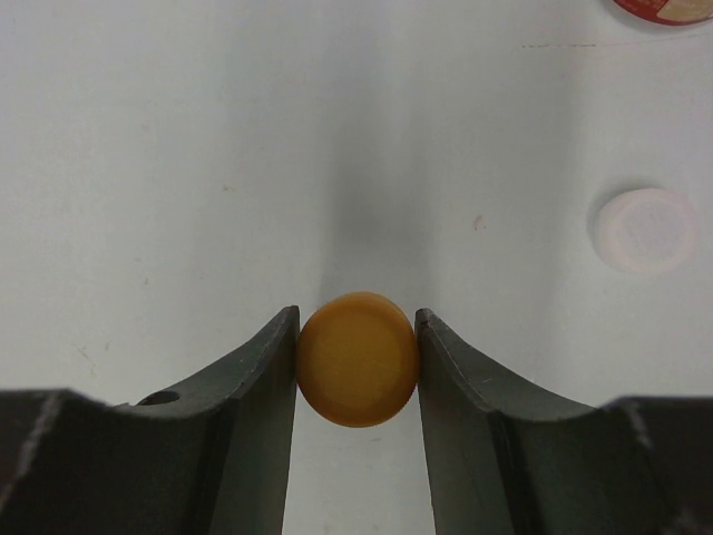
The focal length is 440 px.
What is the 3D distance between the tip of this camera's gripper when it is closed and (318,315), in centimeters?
1.9

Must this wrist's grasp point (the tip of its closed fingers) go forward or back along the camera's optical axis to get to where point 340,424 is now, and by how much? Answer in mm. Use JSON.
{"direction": "back", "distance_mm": 20}

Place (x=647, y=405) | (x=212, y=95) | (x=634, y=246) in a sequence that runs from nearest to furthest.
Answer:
(x=647, y=405) < (x=634, y=246) < (x=212, y=95)

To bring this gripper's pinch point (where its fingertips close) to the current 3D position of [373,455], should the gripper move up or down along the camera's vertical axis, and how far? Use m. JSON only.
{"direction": "down", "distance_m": 0.063}

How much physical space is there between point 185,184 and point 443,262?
0.391ft

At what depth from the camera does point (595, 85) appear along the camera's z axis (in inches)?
6.60

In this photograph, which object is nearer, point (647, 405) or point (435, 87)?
point (647, 405)

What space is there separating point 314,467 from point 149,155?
15.9 cm

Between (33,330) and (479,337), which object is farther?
(33,330)

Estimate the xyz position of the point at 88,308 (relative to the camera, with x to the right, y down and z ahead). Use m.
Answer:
(-0.130, 0.018, 0.205)

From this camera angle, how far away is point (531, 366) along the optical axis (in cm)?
17.7

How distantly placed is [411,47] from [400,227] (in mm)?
74

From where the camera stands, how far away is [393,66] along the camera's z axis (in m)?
0.18

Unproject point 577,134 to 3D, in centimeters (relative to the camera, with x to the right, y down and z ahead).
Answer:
(8.5, -5.3, 16.9)

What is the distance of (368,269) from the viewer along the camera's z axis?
18.4cm

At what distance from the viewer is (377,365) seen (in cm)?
12.9

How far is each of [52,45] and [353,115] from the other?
148 millimetres

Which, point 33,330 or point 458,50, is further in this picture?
point 33,330

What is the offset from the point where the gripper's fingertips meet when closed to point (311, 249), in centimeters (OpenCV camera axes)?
(-2.0, -2.6, 3.8)

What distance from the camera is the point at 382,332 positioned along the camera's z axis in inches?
5.12

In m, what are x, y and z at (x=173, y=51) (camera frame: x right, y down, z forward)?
(-0.084, -0.097, 0.192)

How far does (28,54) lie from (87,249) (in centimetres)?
9.6

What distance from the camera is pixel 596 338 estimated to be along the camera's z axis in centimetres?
17.2

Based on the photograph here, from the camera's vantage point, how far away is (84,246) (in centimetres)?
20.4

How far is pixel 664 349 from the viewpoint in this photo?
16.9 cm

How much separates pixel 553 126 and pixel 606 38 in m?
0.04

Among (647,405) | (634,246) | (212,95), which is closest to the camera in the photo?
(647,405)
